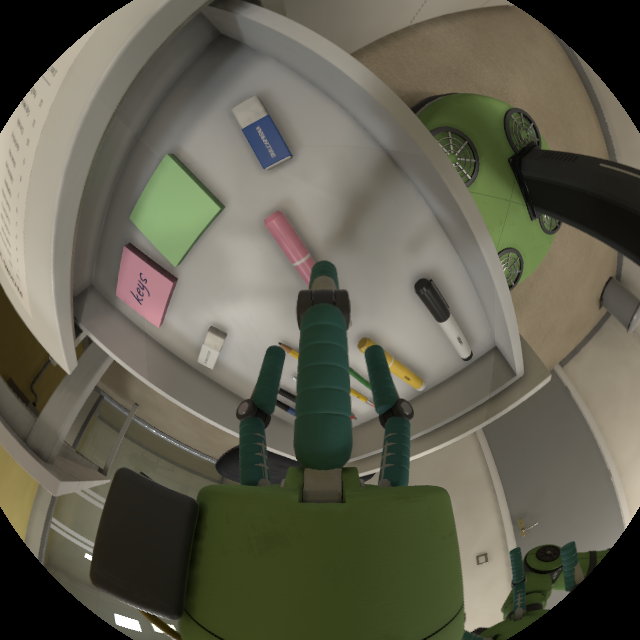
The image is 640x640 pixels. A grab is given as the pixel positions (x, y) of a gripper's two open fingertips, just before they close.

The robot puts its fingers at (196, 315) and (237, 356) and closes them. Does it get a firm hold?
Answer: Yes

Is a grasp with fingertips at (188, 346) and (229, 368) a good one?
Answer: Yes

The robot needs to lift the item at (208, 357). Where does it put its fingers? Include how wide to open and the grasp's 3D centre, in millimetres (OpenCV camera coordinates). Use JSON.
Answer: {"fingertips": [[196, 338], [228, 354]], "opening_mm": 44, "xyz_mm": [-128, 31, 243]}

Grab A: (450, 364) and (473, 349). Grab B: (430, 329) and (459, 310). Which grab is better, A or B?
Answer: B

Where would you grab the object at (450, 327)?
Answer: [[433, 333], [460, 313]]

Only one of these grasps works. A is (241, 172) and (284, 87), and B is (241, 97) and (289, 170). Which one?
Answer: B

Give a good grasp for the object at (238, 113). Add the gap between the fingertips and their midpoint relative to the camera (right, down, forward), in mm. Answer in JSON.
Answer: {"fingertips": [[237, 147], [290, 119]], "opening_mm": 45, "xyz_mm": [-42, -139, 121]}

